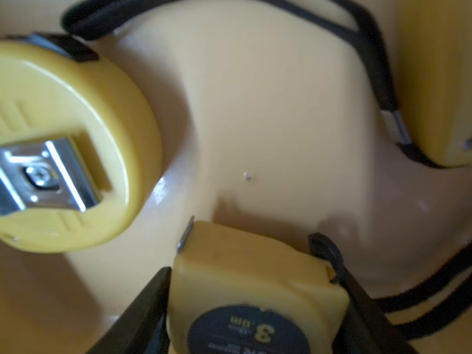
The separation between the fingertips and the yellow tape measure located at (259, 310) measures 28 millimeters.
